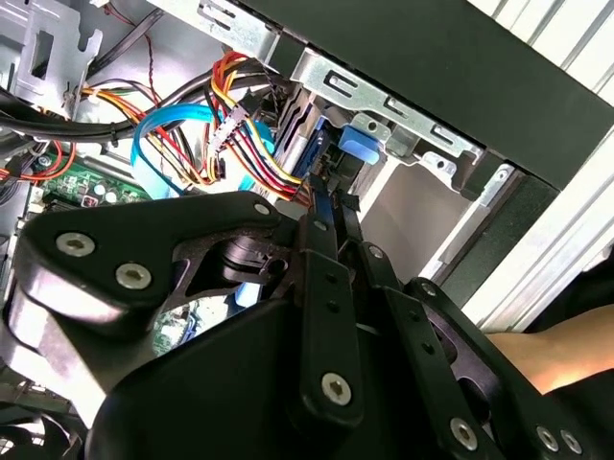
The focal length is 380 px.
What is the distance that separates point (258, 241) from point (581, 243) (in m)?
0.42

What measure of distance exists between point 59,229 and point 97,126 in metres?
0.20

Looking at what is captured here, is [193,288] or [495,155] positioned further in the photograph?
[495,155]

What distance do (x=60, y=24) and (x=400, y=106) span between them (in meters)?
0.20

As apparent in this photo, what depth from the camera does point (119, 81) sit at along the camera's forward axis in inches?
10.08

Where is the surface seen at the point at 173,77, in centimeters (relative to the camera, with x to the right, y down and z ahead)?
(-9.8, -11.2, 28.0)

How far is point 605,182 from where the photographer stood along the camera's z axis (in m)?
0.36

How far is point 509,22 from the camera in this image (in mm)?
290

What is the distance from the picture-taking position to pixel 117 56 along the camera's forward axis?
0.26m

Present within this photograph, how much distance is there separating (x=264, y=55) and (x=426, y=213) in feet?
0.47

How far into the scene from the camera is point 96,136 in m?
0.23

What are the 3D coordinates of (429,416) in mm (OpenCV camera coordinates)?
(22, 33, 67)

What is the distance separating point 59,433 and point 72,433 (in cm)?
1.0

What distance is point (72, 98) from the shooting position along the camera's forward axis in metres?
0.23

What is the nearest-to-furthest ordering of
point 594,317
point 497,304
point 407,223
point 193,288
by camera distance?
point 193,288 → point 407,223 → point 497,304 → point 594,317

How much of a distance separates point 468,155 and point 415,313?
8.9 centimetres

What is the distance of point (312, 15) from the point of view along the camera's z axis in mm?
122

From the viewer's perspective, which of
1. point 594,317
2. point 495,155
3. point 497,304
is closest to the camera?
point 495,155

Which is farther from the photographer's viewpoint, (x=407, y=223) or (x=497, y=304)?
(x=497, y=304)

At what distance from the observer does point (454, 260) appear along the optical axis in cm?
17.4

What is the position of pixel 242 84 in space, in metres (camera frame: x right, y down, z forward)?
(-0.037, -0.084, 0.222)

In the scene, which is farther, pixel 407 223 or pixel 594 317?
pixel 594 317

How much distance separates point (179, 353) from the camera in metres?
0.07
